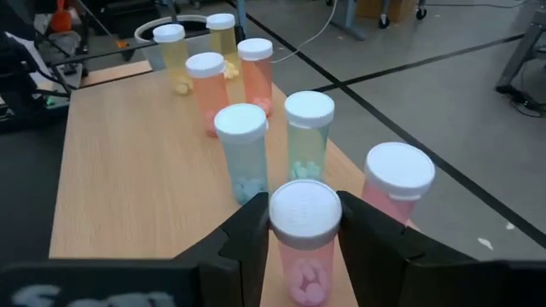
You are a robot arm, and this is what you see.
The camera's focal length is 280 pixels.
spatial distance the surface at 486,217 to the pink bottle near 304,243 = 157.1 cm
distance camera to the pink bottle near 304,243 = 9.4 cm
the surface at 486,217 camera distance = 128.6 cm
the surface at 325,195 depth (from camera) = 10.3 cm
